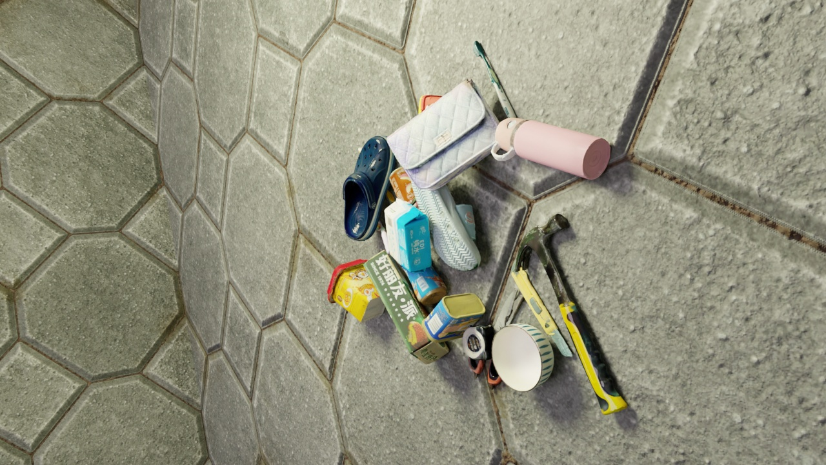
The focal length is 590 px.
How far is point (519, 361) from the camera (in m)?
1.00
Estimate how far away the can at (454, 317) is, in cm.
116.5
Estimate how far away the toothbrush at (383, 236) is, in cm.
134.3
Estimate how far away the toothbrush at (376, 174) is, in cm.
142.4
